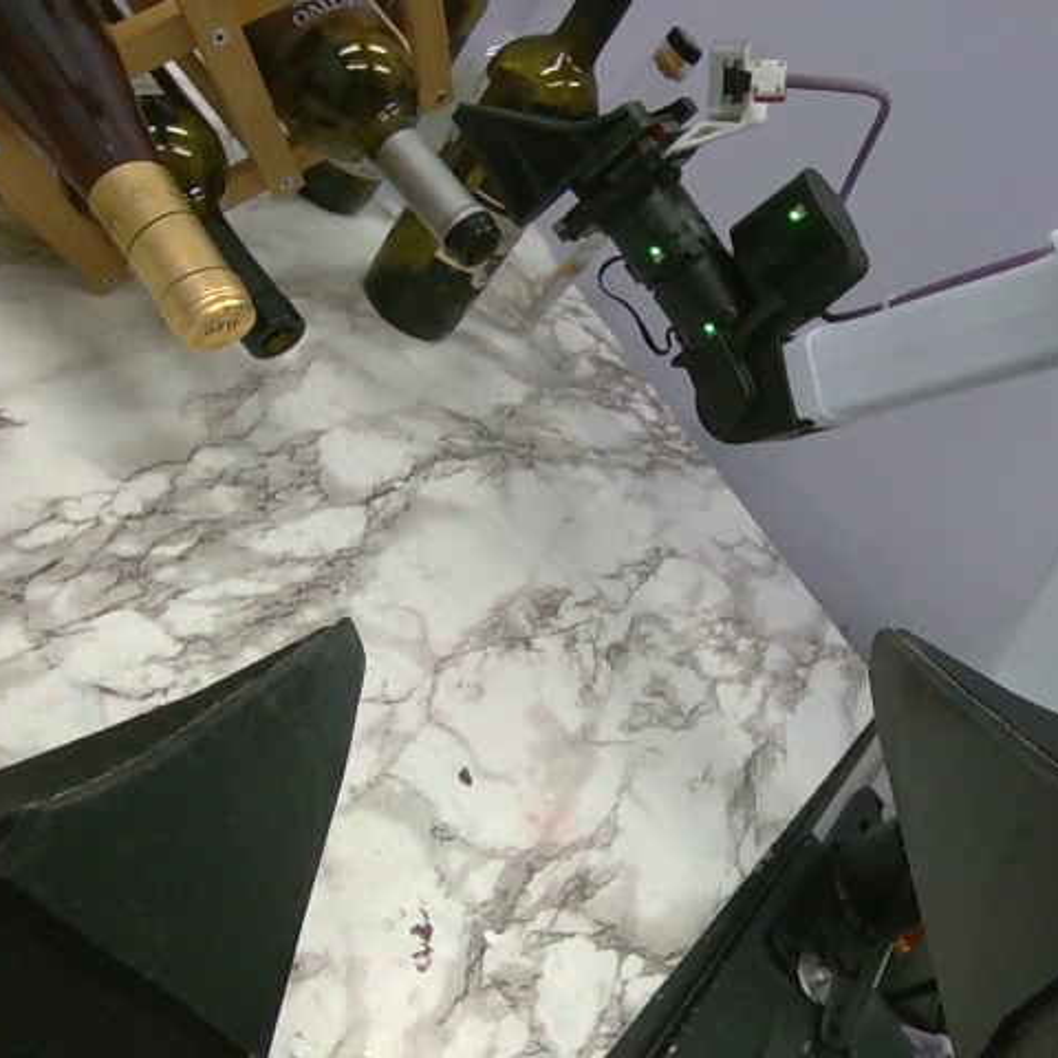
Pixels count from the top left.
The breadth of the gold foil cap at (139, 203) is about 1.1 inches.
Of the pair the gold foil cap at (139, 203) and the dark-necked bottle at (333, 186), the one farther out is the dark-necked bottle.
The distance separating the wine bottle at (333, 65) and the dark-necked bottle at (333, 186) is roughly 9.1 inches.
